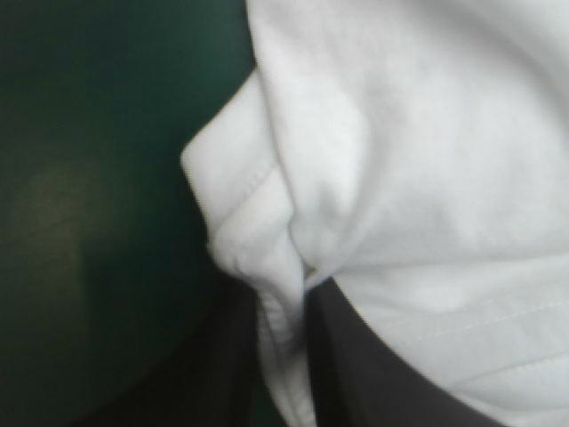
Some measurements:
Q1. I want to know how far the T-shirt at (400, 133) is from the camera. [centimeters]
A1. 12.2 cm

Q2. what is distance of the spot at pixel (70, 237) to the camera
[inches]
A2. 4.4 in

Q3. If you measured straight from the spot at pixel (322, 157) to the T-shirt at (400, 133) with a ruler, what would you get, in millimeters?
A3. 23 mm

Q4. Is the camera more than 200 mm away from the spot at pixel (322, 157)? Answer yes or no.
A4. No

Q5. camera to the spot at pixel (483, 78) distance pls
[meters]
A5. 0.124 m

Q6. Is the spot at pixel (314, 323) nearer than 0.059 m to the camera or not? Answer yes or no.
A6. No

